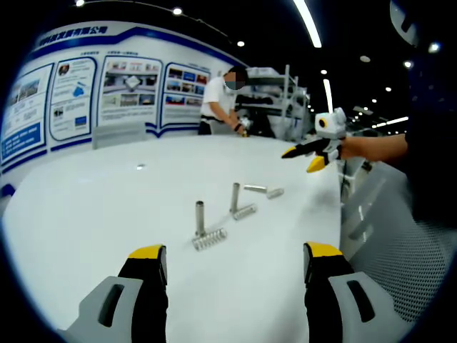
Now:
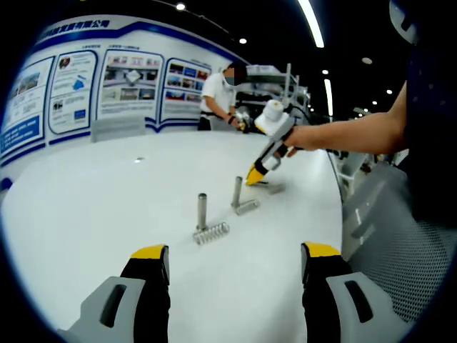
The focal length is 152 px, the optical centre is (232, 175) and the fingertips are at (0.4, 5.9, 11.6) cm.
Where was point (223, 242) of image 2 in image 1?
[222, 246]
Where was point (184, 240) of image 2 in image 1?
[183, 245]
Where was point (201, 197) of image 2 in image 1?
[199, 205]
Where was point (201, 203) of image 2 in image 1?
[199, 210]
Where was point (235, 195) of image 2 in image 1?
[233, 201]
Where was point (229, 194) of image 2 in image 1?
[227, 200]
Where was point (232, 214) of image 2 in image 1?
[230, 220]
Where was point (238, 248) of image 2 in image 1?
[236, 252]
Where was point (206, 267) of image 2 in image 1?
[204, 271]
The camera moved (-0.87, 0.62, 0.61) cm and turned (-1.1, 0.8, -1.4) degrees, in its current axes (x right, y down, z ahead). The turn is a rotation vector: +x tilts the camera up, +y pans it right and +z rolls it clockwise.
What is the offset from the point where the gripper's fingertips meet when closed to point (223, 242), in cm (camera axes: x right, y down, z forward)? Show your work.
Same point in image 1: (222, 246)
Lens distortion: small
Corrected for the turn = (222, 246) rotated by (1.1, -0.8, 1.4) degrees = (218, 242)
Parallax in x = 218 - 223 = -5 px, too small to triangulate
Depth by eye ≈ 19.4 cm
Right of the camera ≈ -1.2 cm
Down from the camera ≈ 9.2 cm
From the fingertips = (right, down, depth) - fingertips = (-1.2, 9.2, 19.4) - (0.4, 5.9, 11.6) = (-1.6, 3.3, 7.8) cm
Between the fingers? no
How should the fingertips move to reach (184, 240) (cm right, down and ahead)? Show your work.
Same point in image 1: (183, 245)
Lens distortion: too large to triangulate
Depth by eye ≈ 18.5 cm
Right of the camera ≈ -6.5 cm
Down from the camera ≈ 8.9 cm
From the fingertips = (right, down, depth) - fingertips = (-6.5, 8.9, 18.5) - (0.4, 5.9, 11.6) = (-6.9, 3.0, 6.9) cm
Between the fingers? no
